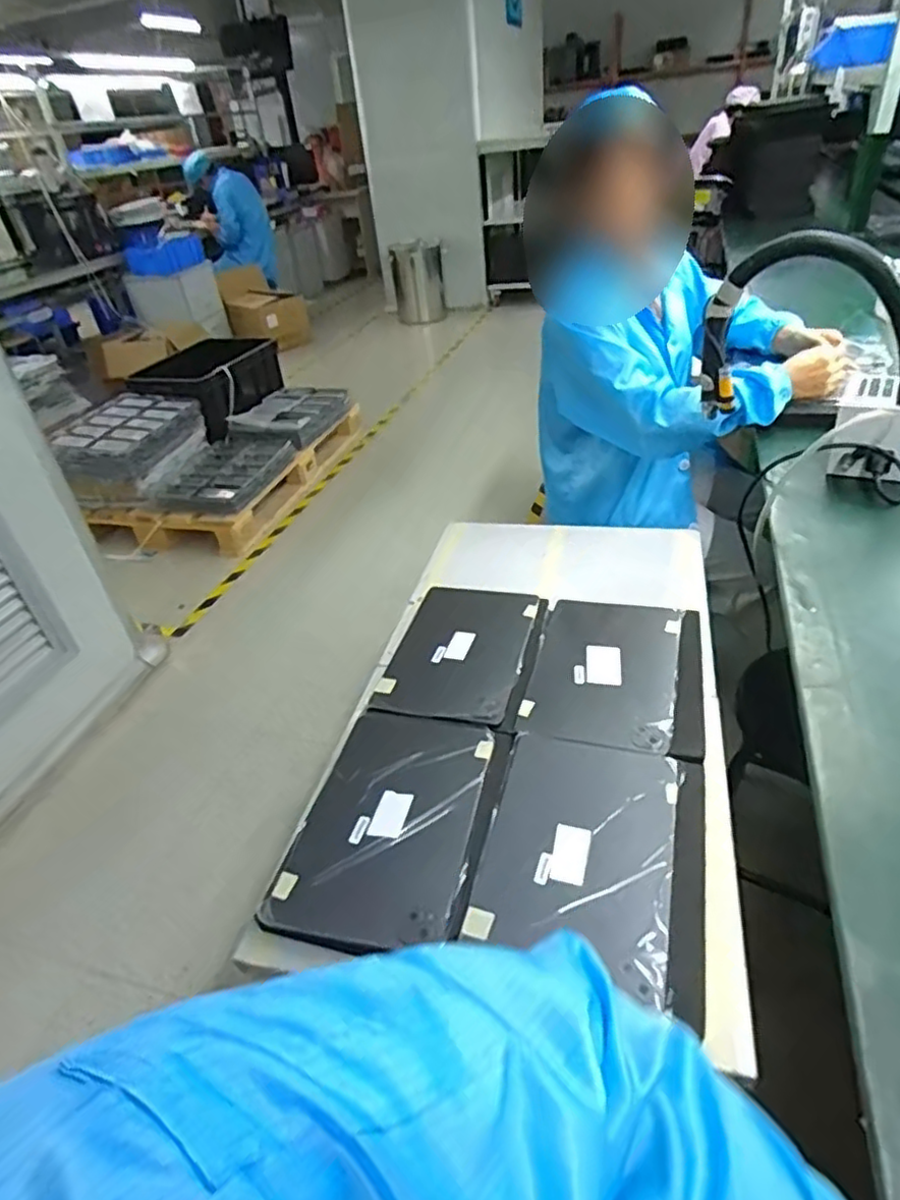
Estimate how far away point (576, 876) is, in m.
0.623
